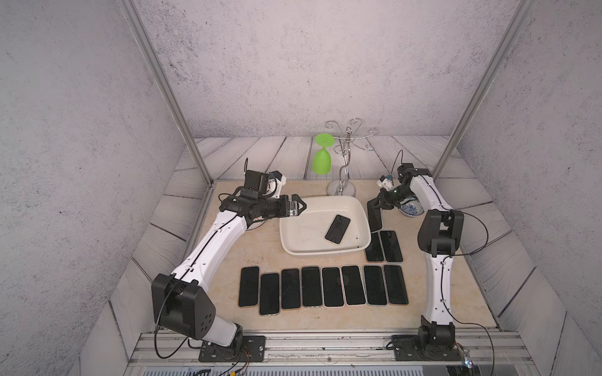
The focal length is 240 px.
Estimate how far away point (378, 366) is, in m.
0.719
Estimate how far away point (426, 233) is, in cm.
65.5
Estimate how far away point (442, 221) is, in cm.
68.3
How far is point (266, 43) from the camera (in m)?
0.804
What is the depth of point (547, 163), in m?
0.673
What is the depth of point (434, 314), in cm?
65.6
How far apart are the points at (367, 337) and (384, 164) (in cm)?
78.9
